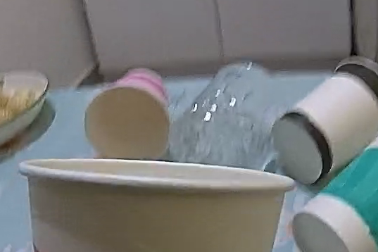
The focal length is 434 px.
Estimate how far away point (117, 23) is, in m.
1.60
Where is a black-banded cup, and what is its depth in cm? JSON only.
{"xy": [334, 127], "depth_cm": 28.5}
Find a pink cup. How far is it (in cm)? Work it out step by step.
Position in the image: (126, 120)
Opposite edges: (84, 114), (169, 114)
Size in pixels = 169 - 84 = 85 px
True size ~ 7.2 cm
Depth = focal length * true size / size in pixels = 434 * 7.2 / 85 = 36.8 cm
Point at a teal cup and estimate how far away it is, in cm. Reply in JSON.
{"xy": [376, 205], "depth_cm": 20.2}
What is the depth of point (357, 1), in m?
1.31
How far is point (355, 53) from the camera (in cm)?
145.7
